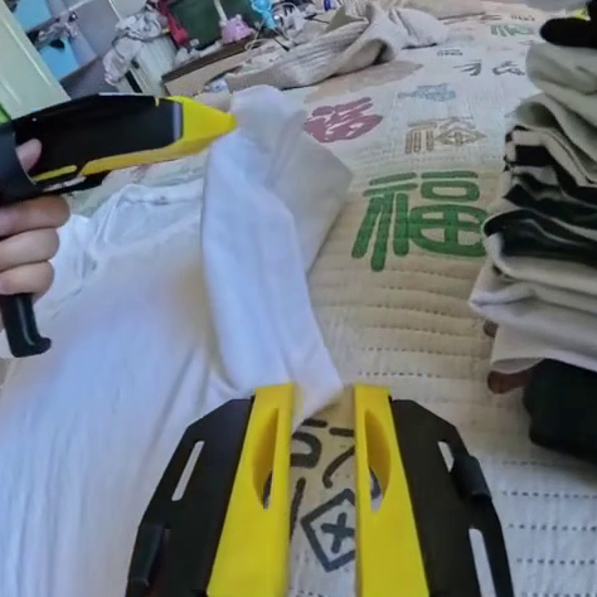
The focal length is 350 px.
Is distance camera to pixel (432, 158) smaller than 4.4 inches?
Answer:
no
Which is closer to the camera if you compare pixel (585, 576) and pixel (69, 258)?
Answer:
pixel (585, 576)
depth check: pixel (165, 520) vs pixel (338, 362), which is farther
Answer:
The more distant is pixel (338, 362).
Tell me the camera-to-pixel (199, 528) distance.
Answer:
Somewhere near 2.5 inches.
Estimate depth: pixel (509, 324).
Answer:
About 4.7 inches.
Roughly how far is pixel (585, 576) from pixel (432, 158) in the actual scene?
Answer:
About 11.4 inches apart.
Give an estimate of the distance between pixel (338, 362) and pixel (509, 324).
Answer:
Approximately 3.4 inches.
